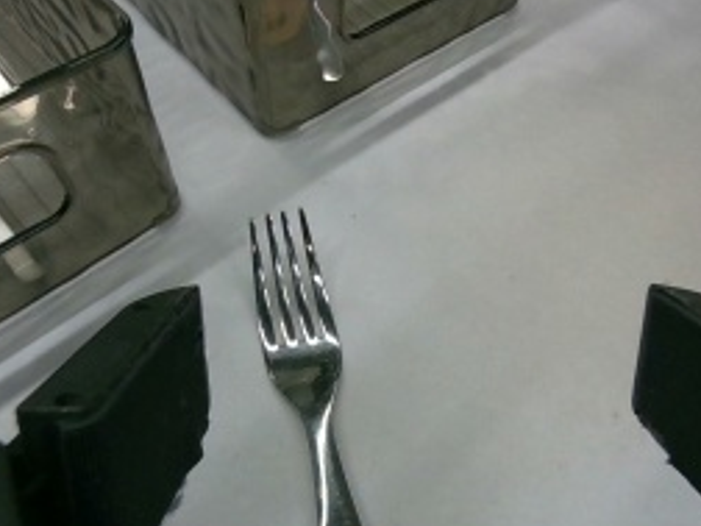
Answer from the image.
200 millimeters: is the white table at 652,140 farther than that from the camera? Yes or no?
Yes.
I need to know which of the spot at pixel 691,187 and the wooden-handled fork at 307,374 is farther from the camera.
The spot at pixel 691,187.
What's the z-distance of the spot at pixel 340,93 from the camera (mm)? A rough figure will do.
~246 millimeters.
